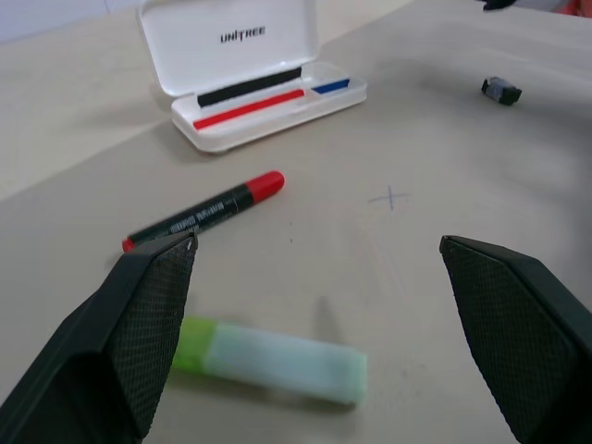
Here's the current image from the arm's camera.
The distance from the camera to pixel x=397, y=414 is 15.2 centimeters.
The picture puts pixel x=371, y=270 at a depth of 21.3 centimeters.
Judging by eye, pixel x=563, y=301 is 6.4 centimeters from the camera.
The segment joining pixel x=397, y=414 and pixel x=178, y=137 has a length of 27.4 centimeters.
